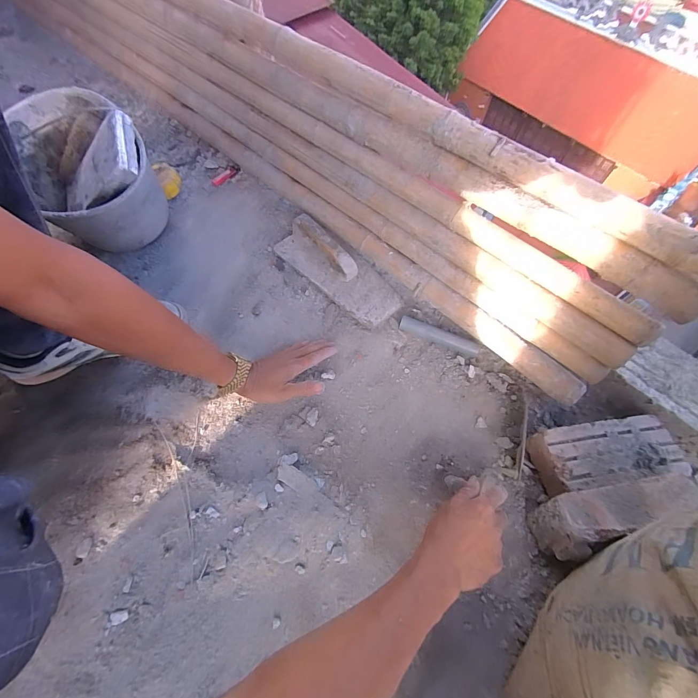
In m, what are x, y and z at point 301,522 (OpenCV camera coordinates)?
(-0.065, 0.238, 0.450)

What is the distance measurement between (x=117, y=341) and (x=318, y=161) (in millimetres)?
484

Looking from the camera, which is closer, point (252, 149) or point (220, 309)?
point (220, 309)

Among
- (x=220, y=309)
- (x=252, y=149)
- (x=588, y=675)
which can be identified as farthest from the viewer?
(x=252, y=149)

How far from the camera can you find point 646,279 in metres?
0.400

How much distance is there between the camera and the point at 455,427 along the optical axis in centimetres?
54.5

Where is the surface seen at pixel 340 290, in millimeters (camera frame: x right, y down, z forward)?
(-16, -113, 638)

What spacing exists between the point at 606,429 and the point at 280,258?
63.6cm

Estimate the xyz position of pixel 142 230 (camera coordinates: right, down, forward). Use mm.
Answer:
(-392, -225, 627)

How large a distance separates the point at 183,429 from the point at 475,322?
0.513 metres

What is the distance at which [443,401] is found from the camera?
56.4cm

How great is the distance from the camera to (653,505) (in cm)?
40.7

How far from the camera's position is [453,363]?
590 millimetres

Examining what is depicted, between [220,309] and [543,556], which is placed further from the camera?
[220,309]

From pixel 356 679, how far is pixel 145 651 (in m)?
0.316

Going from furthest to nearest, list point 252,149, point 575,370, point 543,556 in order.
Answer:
point 252,149, point 575,370, point 543,556

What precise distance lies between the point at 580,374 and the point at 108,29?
51.40 inches

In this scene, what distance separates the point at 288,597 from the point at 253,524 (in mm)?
102

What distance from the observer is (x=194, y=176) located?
0.788 metres

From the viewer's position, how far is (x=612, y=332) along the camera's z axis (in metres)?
0.450

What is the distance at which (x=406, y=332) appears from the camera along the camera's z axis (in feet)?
2.010

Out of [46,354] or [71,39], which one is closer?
[46,354]

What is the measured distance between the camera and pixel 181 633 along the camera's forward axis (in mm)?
403
